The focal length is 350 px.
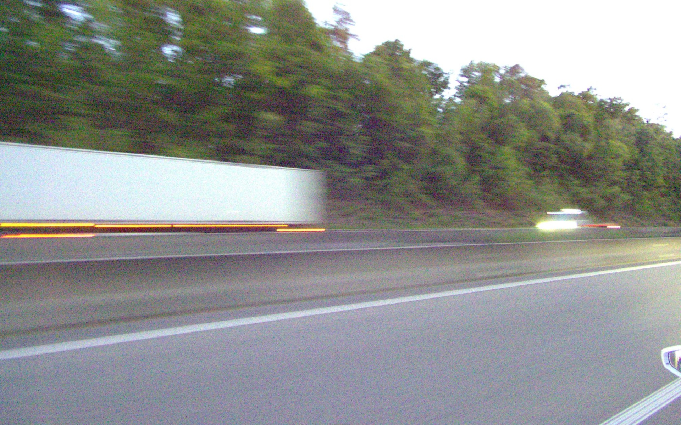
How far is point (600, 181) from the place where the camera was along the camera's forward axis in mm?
68275

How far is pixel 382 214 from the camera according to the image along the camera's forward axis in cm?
3805

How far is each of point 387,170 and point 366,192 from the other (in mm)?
4112

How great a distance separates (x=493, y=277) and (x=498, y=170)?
182ft

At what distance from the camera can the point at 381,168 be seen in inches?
1756

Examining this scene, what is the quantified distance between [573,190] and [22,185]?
7656 centimetres

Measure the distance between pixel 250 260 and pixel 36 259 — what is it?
3235 millimetres

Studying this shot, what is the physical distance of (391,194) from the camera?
40.4 metres

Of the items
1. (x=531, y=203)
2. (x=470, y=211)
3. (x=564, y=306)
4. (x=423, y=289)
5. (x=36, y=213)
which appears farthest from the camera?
(x=531, y=203)

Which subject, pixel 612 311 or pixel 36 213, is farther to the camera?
pixel 36 213

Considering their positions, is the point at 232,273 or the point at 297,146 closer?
the point at 232,273

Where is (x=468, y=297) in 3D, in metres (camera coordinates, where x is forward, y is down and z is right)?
(6.72, 1.52, 2.40)

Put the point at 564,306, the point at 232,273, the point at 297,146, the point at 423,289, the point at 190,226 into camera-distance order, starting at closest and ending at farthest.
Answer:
the point at 232,273
the point at 564,306
the point at 423,289
the point at 190,226
the point at 297,146

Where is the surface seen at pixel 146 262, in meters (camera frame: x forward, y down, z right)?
(4.94, 0.65, -2.78)

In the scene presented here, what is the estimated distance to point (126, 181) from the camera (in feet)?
47.6

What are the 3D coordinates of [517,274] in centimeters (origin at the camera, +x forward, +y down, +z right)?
(900, 147, 449)

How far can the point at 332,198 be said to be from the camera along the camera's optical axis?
19.5m

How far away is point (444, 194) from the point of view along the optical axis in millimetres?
49175

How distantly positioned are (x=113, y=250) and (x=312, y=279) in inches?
148

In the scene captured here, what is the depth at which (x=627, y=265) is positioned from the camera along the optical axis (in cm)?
1155

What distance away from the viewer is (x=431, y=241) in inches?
408

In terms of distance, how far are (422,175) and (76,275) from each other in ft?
143
